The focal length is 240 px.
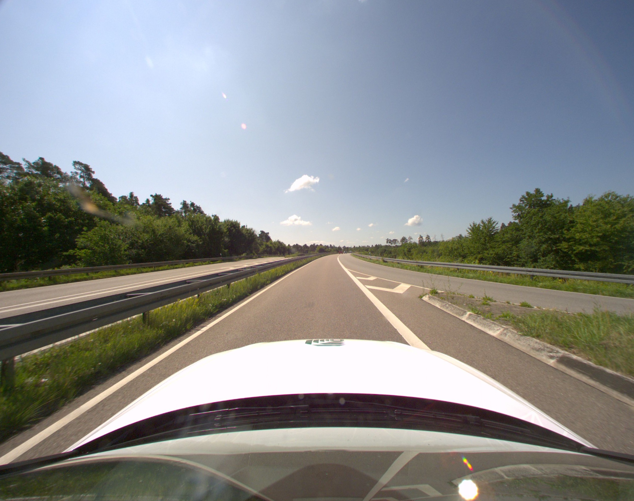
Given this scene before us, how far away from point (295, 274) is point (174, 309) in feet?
33.0

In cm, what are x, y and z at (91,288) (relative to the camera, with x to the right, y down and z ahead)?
(-1016, 171, 1050)

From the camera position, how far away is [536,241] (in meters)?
23.5

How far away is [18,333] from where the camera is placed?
2420mm

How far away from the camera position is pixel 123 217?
1192 inches

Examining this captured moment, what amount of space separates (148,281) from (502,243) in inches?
1538

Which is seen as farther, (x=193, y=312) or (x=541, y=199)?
(x=541, y=199)

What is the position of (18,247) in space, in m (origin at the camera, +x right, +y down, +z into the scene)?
(-27.81, -0.11, 21.78)

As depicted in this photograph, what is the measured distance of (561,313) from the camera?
15.4 ft

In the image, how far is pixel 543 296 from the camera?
26.1 ft

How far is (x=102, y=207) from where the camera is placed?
29658mm

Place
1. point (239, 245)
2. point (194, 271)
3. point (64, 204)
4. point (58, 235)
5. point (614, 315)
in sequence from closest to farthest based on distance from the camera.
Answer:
point (614, 315), point (194, 271), point (58, 235), point (64, 204), point (239, 245)

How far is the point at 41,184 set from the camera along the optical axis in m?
25.3

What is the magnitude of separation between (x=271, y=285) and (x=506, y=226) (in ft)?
113

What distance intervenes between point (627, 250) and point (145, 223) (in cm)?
4705

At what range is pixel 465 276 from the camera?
1394cm

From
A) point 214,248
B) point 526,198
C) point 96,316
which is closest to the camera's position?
point 96,316

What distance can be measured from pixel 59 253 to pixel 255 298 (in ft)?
95.2

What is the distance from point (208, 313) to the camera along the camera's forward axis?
560cm

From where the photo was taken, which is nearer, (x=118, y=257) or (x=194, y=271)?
(x=194, y=271)

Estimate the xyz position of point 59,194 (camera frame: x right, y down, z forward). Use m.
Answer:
(-30.21, -6.19, 27.38)

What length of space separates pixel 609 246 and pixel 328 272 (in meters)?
23.8

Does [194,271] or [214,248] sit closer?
[194,271]
